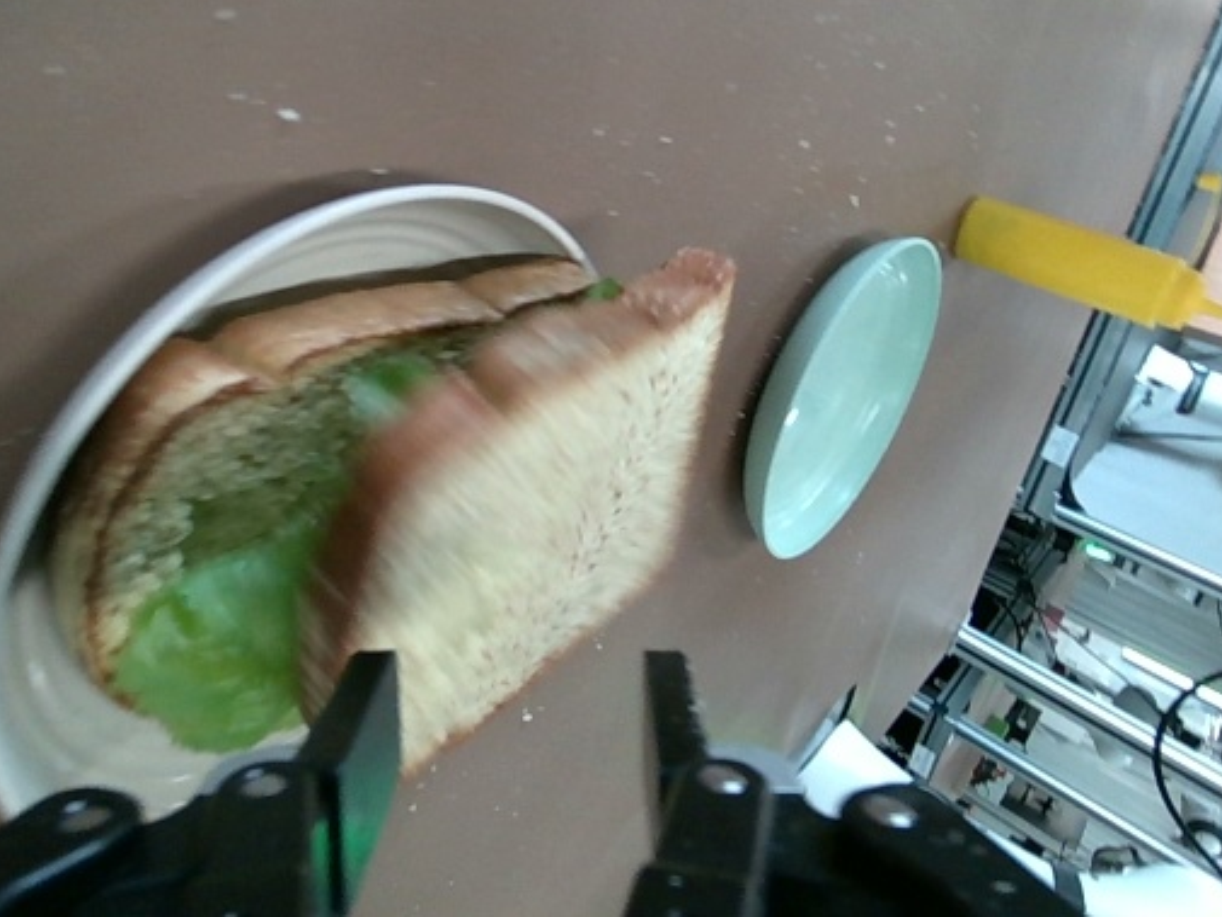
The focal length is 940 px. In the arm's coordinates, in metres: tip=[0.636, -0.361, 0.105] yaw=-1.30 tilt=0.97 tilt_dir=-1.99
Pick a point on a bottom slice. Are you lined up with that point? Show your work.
Bottom slice: at (197, 446)
Spot straight below the gripper: (275, 501)
Gap right in the image ≈ -0.009 m
Gap up in the image ≈ 0.018 m
Image right, in the arm's axes = (cos(yaw), sin(yaw)) = (cos(-1.30), sin(-1.30)) = (0.267, -0.964)
Image up, in the arm's axes = (-sin(yaw), cos(yaw)) = (0.964, 0.267)
Move = gap right × image right + gap up × image up = -0.009 × (0.267, -0.964) + 0.018 × (0.964, 0.267) = (0.015, 0.013) m
Goal = tip + move = (0.636, -0.361) + (0.015, 0.013) = (0.651, -0.348) m
Length of the move = √(0.015² + 0.013²) = 0.01985 m
Lined up (within 0.02 m)? 0.01985 < 0.02, so yes
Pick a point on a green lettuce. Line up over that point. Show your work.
Green lettuce: at (211, 627)
Spot straight below the gripper: (275, 501)
Gap right in the image ≈ -0.022 m
Gap up in the image ≈ -0.023 m
Image right, in the arm's axes = (cos(yaw), sin(yaw)) = (cos(-1.30), sin(-1.30)) = (0.267, -0.964)
Image up, in the arm's axes = (-sin(yaw), cos(yaw)) = (0.964, 0.267)
Move = gap right × image right + gap up × image up = -0.022 × (0.267, -0.964) + (-0.023) × (0.964, 0.267) = (-0.028, 0.015) m
Goal = tip + move = (0.636, -0.361) + (-0.028, 0.015) = (0.608, -0.346) m
Length of the move = √((-0.028)² + 0.015²) = 0.032 m
Lined up before moving (within 0.02 m)? 0.032 ≥ 0.02, so no
